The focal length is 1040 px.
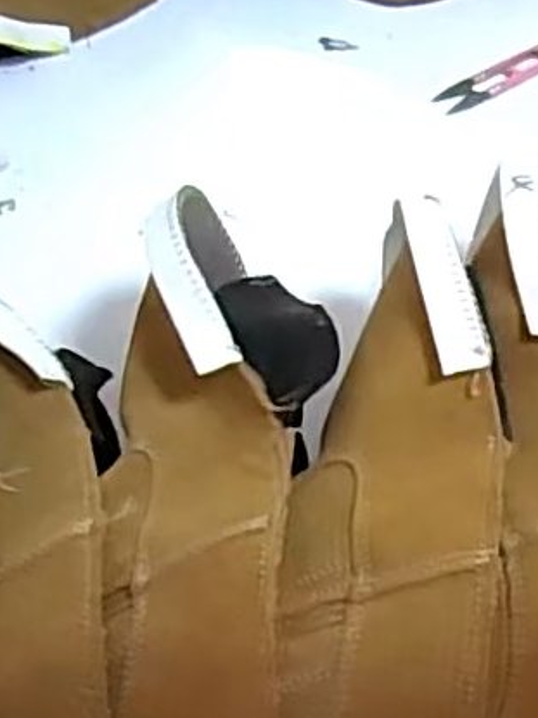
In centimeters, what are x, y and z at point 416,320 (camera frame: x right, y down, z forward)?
(6.0, -1.6, 41.9)

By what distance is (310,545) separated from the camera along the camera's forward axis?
38.8cm

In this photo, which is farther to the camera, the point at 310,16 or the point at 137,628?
the point at 310,16

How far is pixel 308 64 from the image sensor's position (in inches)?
27.30

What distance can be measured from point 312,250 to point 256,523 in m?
0.271

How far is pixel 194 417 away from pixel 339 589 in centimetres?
9.2

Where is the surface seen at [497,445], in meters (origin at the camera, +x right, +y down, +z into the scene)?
(0.086, 0.032, 0.393)

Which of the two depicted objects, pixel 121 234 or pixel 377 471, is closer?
pixel 377 471

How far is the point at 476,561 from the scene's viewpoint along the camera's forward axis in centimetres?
36.2

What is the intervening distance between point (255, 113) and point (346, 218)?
0.330 ft

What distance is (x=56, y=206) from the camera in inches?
24.25

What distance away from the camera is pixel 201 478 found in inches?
15.55

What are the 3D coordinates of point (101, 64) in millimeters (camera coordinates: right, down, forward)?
(-114, -198, 684)

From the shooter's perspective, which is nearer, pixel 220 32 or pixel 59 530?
pixel 59 530

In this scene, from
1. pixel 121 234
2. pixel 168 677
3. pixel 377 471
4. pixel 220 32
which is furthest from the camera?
pixel 220 32

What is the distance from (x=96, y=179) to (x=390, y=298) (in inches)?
9.98

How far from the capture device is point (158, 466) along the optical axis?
40.4 cm

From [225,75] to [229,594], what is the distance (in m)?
0.417

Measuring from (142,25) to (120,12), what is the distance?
1.55 inches

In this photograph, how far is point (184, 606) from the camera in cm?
35.9

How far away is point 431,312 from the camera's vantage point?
41.1 centimetres

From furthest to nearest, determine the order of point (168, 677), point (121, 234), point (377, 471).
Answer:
point (121, 234), point (377, 471), point (168, 677)

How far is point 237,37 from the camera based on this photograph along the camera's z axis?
27.44 inches
